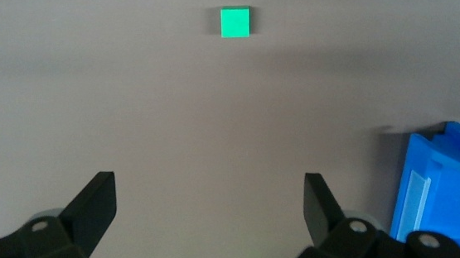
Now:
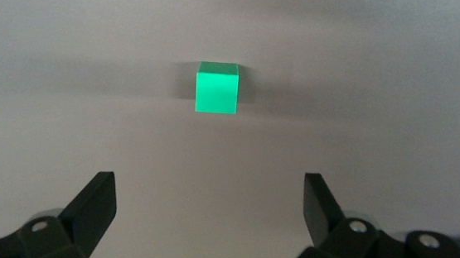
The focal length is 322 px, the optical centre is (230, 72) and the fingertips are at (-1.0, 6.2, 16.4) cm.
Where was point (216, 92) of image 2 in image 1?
[235, 22]
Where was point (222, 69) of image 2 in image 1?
[239, 7]
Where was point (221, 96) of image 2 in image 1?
[238, 24]
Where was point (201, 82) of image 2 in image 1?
[224, 15]
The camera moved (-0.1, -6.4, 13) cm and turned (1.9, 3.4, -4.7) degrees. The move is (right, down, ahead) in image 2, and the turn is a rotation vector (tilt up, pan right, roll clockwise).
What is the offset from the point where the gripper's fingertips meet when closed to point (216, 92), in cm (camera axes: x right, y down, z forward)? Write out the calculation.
Match in image 1: (235, 22)
Lens distortion: small
Corrected for the turn = (235, 22) rotated by (-1.9, -3.4, 4.7) degrees = (220, 33)
Shift in y = 33 - 92 = -59 px
Pixels from centre = 33 - 72 = -39 px
Depth = (focal length * move down - pixels from centre * move ahead) / shift = (322 * (-6.4) - (-39) * 13) / (-59) = (-2060.8 - (-507)) / (-59) = -1553.8 / (-59) = 26.3 cm
Right of the camera = (x - centre x) * depth / focal length = (216 - 230) * 26.3 / 322 = -1.1 cm
Down from the camera = (y - centre y) * depth / focal length = (92 - 72) * 26.3 / 322 = 1.6 cm
Offset = (right, down, depth) - fingertips = (-1.1, 1.6, 26.3) - (-1.0, 6.2, 16.4) = (-0.1, -4.6, 9.9) cm
Would closing now pinch that exact spot? no
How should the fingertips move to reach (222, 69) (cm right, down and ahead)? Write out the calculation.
Match in image 1: (239, 7)
Lens distortion: small
Corrected for the turn = (239, 7) rotated by (-1.9, -3.4, 4.7) degrees = (225, 18)
Shift in y = 18 - 69 = -51 px
Pixels from centre = 18 - 72 = -54 px
Depth = (focal length * move down - pixels from centre * move ahead) / shift = (322 * (-6.4) - (-54) * 13) / (-51) = (-2060.8 - (-702)) / (-51) = -1358.8 / (-51) = 26.6 cm
Right of the camera = (x - centre x) * depth / focal length = (222 - 230) * 26.6 / 322 = -0.7 cm
Down from the camera = (y - centre y) * depth / focal length = (69 - 72) * 26.6 / 322 = -0.2 cm
Offset = (right, down, depth) - fingertips = (-0.7, -0.2, 26.6) - (-1.0, 6.2, 16.4) = (0.3, -6.4, 10.2) cm
Would closing now pinch that exact spot? no
